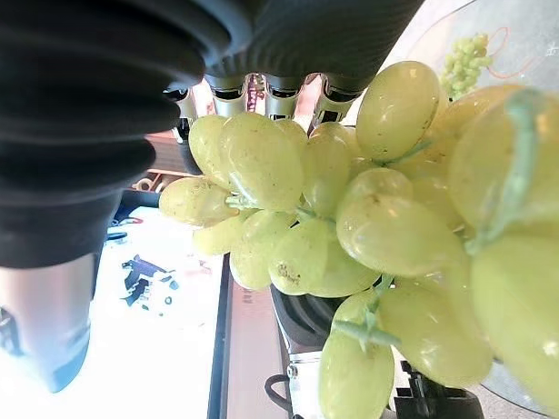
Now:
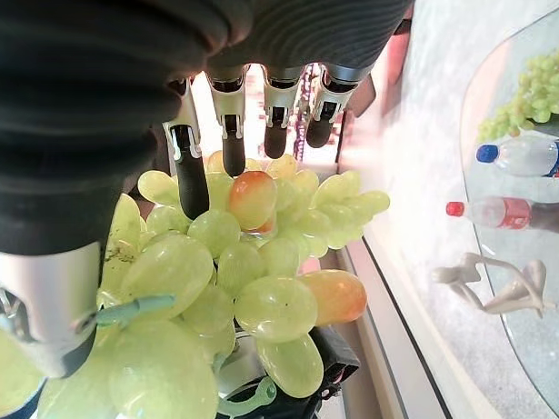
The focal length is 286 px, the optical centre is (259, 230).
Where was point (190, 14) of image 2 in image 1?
on the gripper
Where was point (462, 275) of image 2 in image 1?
hidden
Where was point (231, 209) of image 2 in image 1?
hidden
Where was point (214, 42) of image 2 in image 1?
on the gripper
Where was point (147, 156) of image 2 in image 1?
on the gripper
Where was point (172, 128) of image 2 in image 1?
on the gripper
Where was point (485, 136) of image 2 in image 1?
hidden
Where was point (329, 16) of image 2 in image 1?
on the gripper
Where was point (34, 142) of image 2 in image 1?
on the gripper
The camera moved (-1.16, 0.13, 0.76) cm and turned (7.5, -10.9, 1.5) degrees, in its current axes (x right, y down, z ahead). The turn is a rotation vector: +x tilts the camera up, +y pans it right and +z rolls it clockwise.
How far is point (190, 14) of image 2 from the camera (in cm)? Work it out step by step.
Match in image 1: it moves with the camera, so can't triangulate
Depth by eye ≈ 5.3 cm
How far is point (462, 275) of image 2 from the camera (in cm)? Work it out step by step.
Match in image 1: hidden, so can't triangulate
Depth by eye ≈ 58.2 cm
